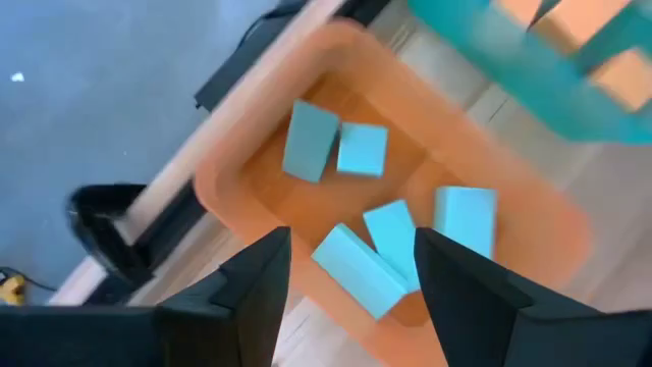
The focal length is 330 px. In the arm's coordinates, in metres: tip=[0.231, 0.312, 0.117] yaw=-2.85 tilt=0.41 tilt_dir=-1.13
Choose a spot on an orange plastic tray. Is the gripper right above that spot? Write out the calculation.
Orange plastic tray: pixel (255, 153)
Spot straight below the gripper: (355, 223)
Gap right in the picture: about -0.071 m
Gap up in the picture: about 0.051 m
Picture right, in the arm's axes = (cos(yaw), sin(yaw)) = (cos(-2.85), sin(-2.85)) = (-0.958, -0.287)
Picture up, in the arm's axes = (-sin(yaw), cos(yaw)) = (0.287, -0.958)
Move = gap right * picture right + gap up * picture up = -0.071 * (-0.958, -0.287) + 0.051 * (0.287, -0.958) = (0.083, -0.028) m
Target = tip + move = (0.231, 0.312) + (0.083, -0.028) = (0.314, 0.284) m
Distance to move = sqrt(0.083^2 + (-0.028)^2) = 0.088 m
Lined up (within 0.02 m)? 0.088 >= 0.02, so no
